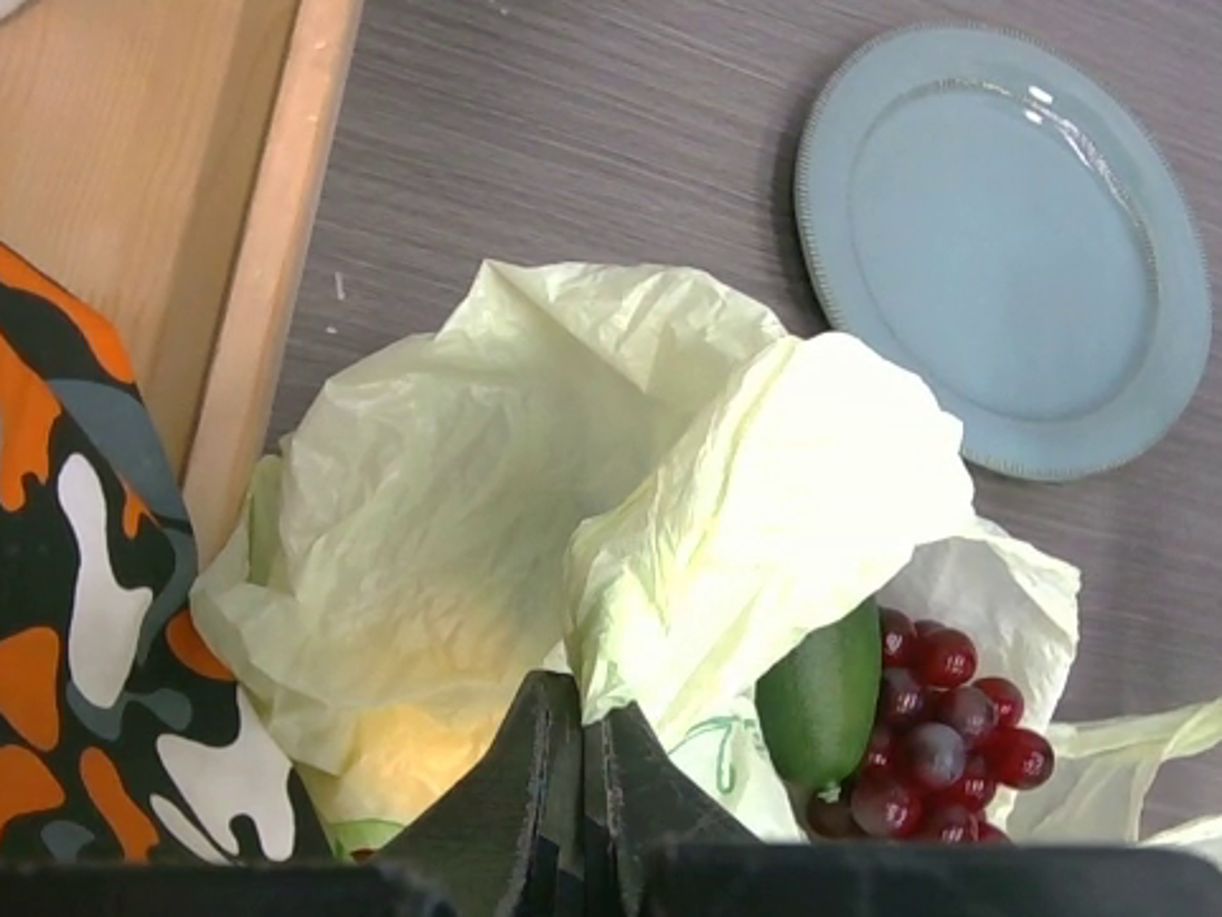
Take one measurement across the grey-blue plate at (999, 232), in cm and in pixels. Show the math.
Actual size ≈ 21.8 cm
Edge pixels: (837, 74), (1178, 416)
Size in pixels = √((1178 − 837)² + (416 − 74)²) = 483 px
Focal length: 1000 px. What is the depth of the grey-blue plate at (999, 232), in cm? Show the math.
Depth = focal length × actual size ÷ size in pixels = 1000 × 21.8 ÷ 483 = 45.1 cm
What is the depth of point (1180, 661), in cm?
44.7
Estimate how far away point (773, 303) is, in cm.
41.7
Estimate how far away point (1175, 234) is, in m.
0.474
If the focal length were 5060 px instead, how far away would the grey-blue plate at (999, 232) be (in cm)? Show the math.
Depth = focal length × actual size ÷ size in pixels = 5060 × 21.8 ÷ 483 = 228.4 cm
